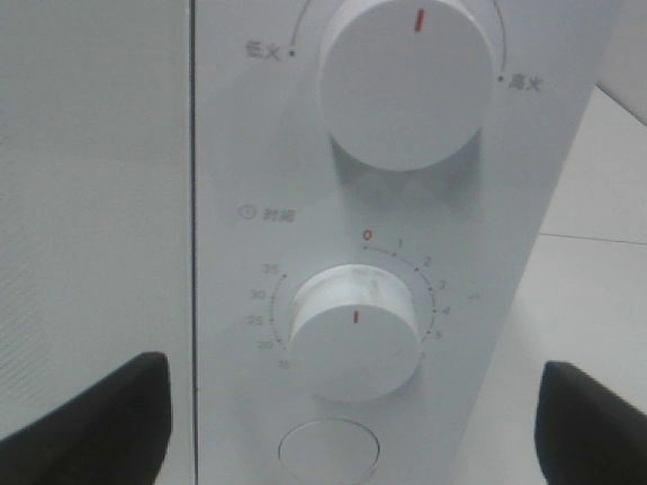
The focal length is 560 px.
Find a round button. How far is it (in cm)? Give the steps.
Pixel: (329, 454)
Edges: (279, 448), (378, 456)
Apparent span = sqrt((378 - 279)^2 + (456 - 448)^2) = 99 px
Real span ≈ 3.4 cm
Distance = focal length * real span / apparent span = 560 * 3.4 / 99 = 19.2 cm
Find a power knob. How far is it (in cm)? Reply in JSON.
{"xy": [405, 79], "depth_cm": 11.4}
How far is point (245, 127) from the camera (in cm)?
13.4
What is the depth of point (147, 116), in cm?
13.2
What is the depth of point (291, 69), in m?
0.128
